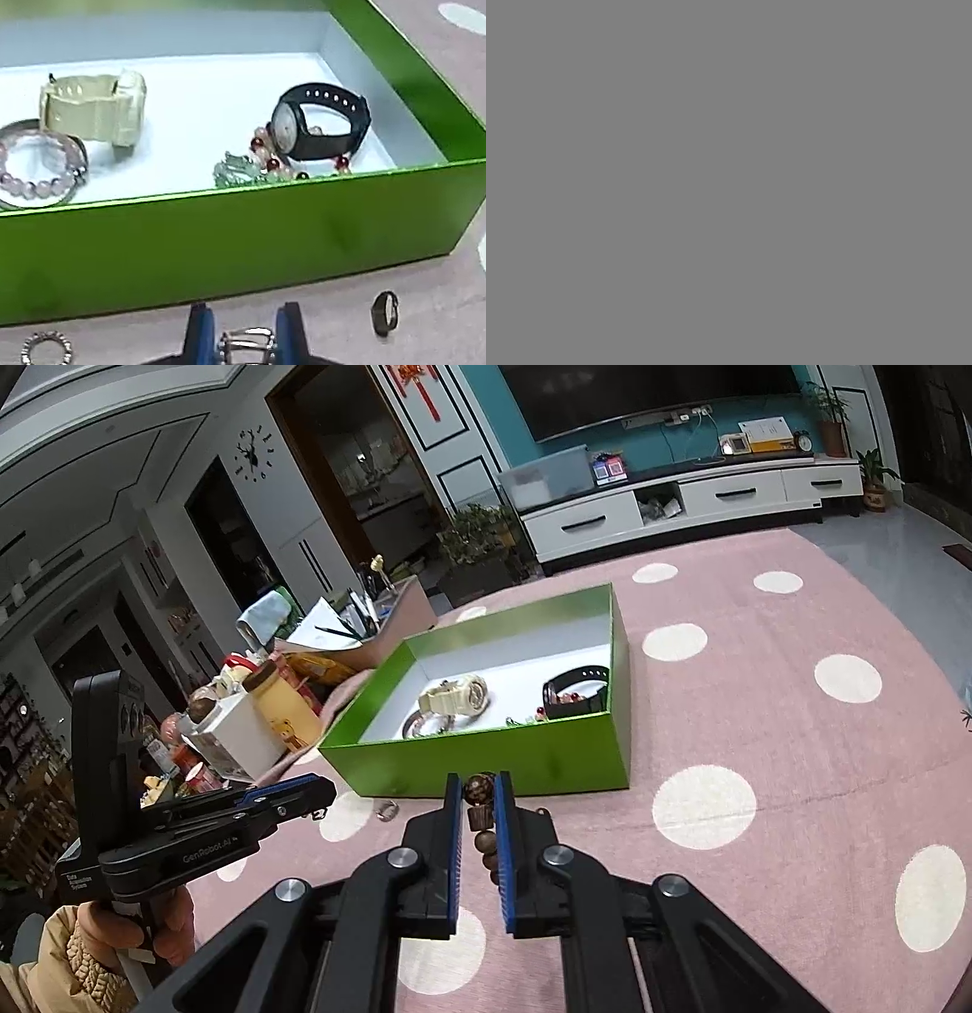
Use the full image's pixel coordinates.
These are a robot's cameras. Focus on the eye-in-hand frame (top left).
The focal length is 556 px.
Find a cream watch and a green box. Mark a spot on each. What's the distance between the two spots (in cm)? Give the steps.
Cream watch: pixel (98, 103), depth ≈ 27.8 cm
Green box: pixel (153, 251), depth ≈ 21.4 cm
Gap in the image plane ≈ 7.7 cm
Depth gap = 27.8 - 21.4 = 6.4 cm
Distance = sqrt(gap in the image plane^2 + depth gap^2) = sqrt(7.7^2 + 6.4^2) = 10.0 cm
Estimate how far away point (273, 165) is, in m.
0.320
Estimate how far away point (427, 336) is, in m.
0.257
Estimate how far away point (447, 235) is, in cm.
27.9
